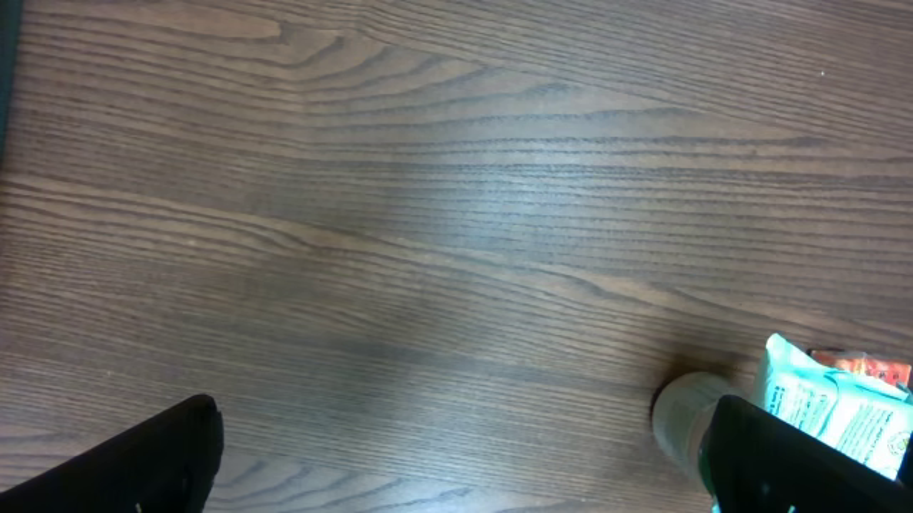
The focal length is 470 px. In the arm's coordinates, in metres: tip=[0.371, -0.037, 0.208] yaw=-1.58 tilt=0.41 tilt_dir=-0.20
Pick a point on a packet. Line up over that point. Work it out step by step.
Packet: pixel (845, 406)
Going straight down, the gripper lands at: (429, 289)
Error right in the image ≈ 0.194 m
Error up in the image ≈ -0.041 m
Image right, in the arm's axes = (cos(yaw), sin(yaw)) = (cos(-1.58), sin(-1.58)) = (-0.009, -1.000)
Image up, in the arm's axes = (-sin(yaw), cos(yaw)) = (1.000, -0.009)
Move = error right × image right + error up × image up = 0.194 × (-0.009, -1.000) + (-0.041) × (1.000, -0.009) = (-0.043, -0.194) m
New position = tip + move = (0.371, -0.037) + (-0.043, -0.194) = (0.328, -0.231) m
Length of the move = √((-0.043)² + (-0.194)²) = 0.199 m
Lined up already (within 0.02 m)? 0.199 ≥ 0.02, so no
